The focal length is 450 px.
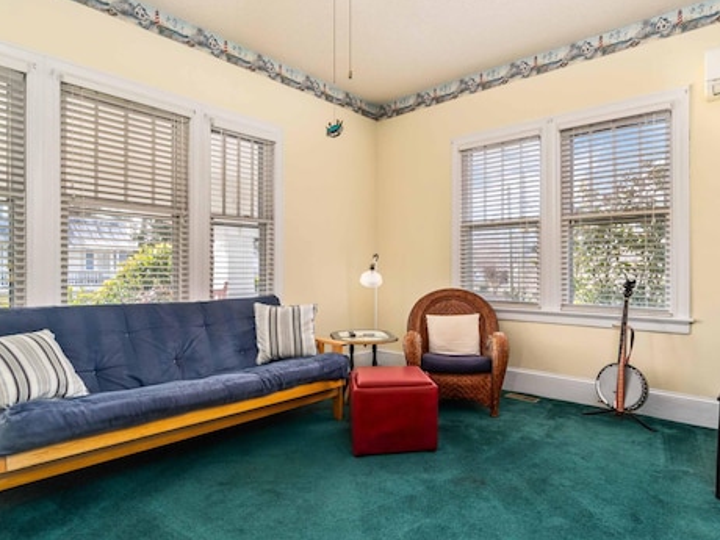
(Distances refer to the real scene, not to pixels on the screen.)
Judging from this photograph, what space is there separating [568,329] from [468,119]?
2154mm

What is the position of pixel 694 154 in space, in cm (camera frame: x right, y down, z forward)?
(236, -82, 295)

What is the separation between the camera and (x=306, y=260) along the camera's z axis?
14.1ft

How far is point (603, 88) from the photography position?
3.36 metres

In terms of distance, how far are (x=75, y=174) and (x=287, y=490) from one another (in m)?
2.38

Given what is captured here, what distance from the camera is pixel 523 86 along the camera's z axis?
3821mm

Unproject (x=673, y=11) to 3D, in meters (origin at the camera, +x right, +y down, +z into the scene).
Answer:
(2.25, -1.84, 3.01)

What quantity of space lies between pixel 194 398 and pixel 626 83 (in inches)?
145

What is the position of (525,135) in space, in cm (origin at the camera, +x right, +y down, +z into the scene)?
(146, -118, 381)

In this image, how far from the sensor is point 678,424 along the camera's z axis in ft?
9.62

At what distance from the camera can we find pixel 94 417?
7.04ft

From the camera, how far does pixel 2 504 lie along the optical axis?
221 centimetres

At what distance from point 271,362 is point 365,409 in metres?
0.95

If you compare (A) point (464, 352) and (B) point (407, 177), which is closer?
(A) point (464, 352)

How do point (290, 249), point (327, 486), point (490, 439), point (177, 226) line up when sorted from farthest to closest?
point (290, 249) > point (177, 226) > point (490, 439) > point (327, 486)

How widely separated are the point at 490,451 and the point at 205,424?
1.67m

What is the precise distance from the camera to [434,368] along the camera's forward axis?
11.1 ft

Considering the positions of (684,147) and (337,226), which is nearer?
(684,147)

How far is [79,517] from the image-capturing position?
207 centimetres

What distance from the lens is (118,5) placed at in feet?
10.4

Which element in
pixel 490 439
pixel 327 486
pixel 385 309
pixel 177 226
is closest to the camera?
pixel 327 486

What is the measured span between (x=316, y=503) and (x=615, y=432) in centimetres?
208
